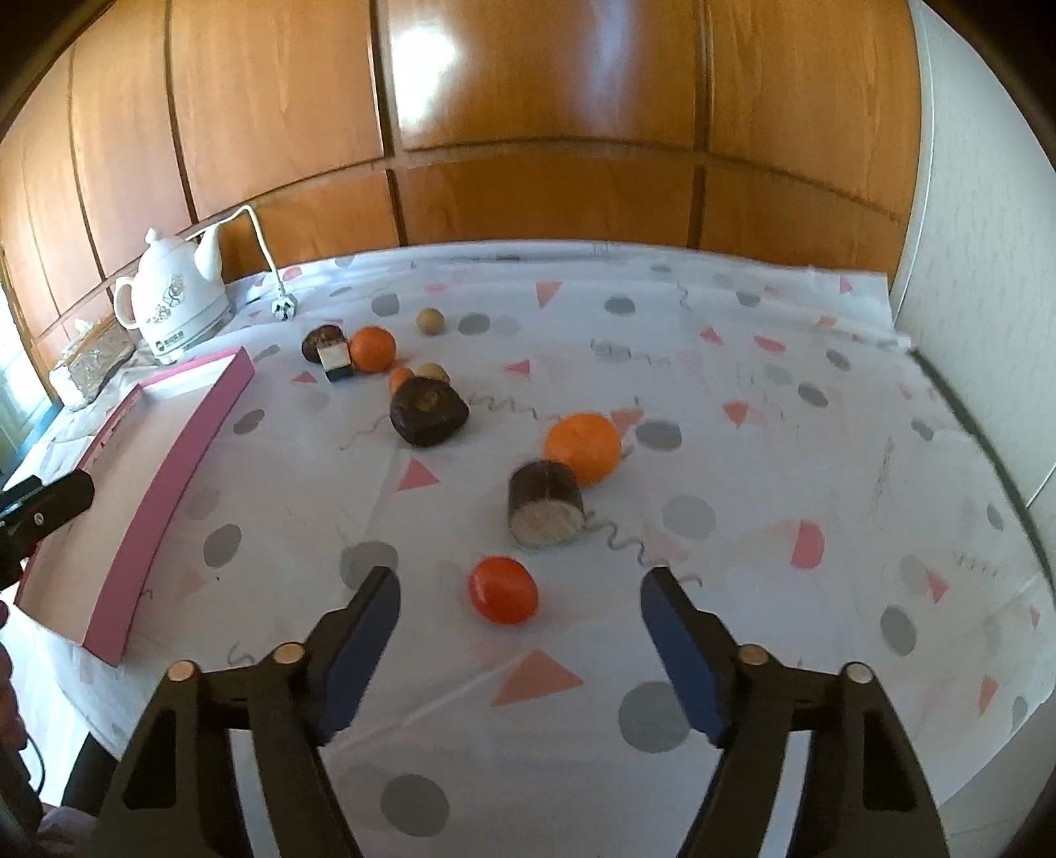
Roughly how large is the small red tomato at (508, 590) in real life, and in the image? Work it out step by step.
True span: about 2.8 cm
Edge pixels: (468, 590), (537, 590)
Apparent span = 537 - 468 = 69 px
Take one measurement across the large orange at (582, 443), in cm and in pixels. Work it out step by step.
True span: about 3.9 cm
Edge pixels: (557, 422), (614, 469)
Apparent span = sqrt((614 - 557)^2 + (469 - 422)^2) = 74 px
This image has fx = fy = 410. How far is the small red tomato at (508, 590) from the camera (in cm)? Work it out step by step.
Depth = focal length * true span / apparent span = 410 * 2.8 / 69 = 16.6 cm
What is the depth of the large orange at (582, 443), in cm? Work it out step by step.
Depth = focal length * true span / apparent span = 410 * 3.9 / 74 = 21.6 cm
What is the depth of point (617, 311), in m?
0.359
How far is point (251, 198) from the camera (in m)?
0.410
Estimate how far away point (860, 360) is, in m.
0.313
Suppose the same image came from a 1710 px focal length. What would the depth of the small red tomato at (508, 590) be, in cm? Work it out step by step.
Depth = focal length * true span / apparent span = 1710 * 2.8 / 69 = 69.4 cm
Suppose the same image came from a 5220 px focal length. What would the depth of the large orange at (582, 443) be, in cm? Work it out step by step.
Depth = focal length * true span / apparent span = 5220 * 3.9 / 74 = 275.1 cm
